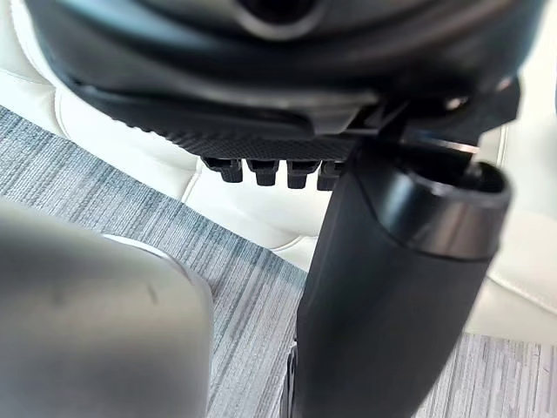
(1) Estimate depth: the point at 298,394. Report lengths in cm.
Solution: 7.8 centimeters
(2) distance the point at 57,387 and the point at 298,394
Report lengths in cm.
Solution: 8.8 centimeters
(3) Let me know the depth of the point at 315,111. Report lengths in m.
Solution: 0.050 meters
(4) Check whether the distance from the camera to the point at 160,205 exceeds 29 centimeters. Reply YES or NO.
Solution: YES
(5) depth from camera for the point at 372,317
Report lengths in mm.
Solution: 54 millimeters
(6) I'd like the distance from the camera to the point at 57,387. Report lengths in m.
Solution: 0.092 meters
